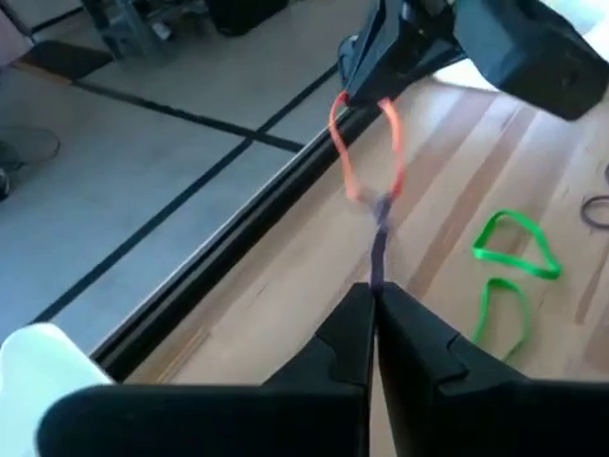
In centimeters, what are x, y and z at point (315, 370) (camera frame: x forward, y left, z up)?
(6.1, -0.2, -2.1)

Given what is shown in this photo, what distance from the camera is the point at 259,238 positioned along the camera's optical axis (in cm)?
33.9

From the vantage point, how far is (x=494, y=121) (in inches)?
14.48

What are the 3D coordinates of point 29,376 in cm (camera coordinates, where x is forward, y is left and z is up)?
(22.8, 14.5, -7.8)

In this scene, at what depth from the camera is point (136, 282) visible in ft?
5.23

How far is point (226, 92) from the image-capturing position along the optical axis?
2.56 m

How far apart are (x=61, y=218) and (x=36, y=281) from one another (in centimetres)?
38.2

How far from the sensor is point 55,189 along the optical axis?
2.24 metres

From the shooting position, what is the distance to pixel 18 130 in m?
2.88

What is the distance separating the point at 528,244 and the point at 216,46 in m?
3.28

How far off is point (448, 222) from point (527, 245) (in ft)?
0.19

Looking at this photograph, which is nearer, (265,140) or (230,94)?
(265,140)

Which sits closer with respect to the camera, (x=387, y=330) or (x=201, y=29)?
(x=387, y=330)

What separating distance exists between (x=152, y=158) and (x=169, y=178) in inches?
10.17

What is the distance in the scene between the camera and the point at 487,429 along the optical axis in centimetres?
4.2

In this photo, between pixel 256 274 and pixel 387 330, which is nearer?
pixel 387 330

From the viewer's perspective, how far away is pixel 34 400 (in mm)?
235

